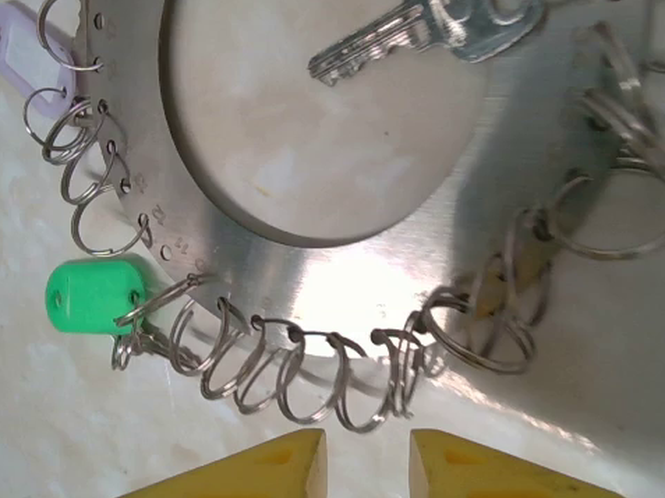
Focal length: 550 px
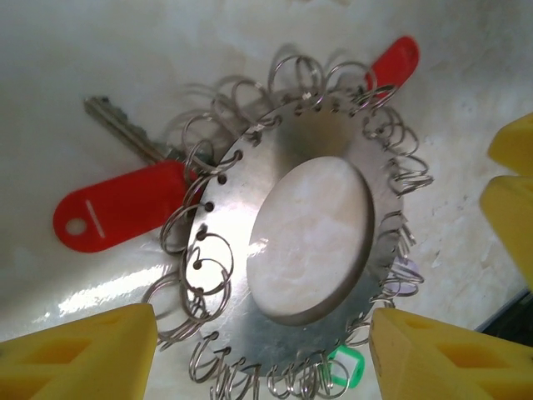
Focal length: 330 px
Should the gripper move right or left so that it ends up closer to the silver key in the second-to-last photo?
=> right
